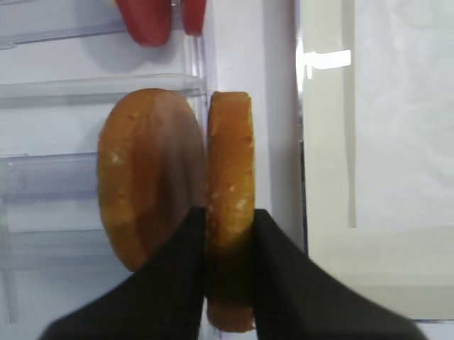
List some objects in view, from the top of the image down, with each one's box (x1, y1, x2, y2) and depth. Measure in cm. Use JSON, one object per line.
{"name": "red plastic object", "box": [116, 0, 172, 47], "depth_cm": 18.4}
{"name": "clear plastic container", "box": [0, 0, 206, 340], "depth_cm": 25.0}

